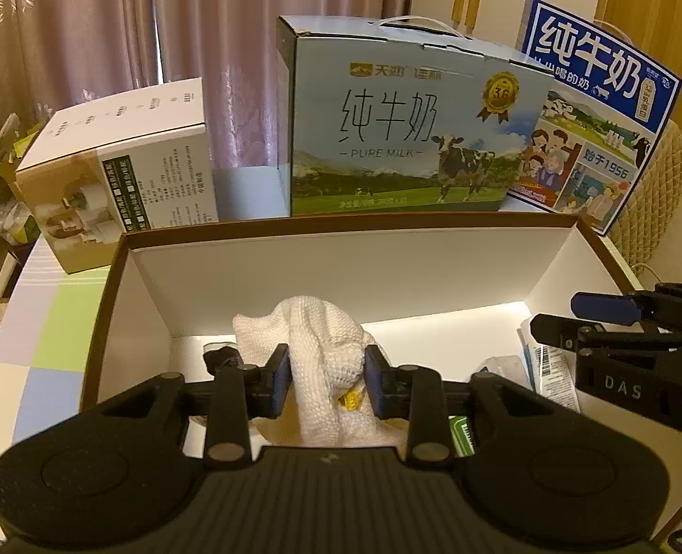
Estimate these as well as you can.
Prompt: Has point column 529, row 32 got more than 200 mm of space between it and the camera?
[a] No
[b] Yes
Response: b

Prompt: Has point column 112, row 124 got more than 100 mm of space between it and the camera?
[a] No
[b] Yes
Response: b

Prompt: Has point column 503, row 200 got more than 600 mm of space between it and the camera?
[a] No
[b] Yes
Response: a

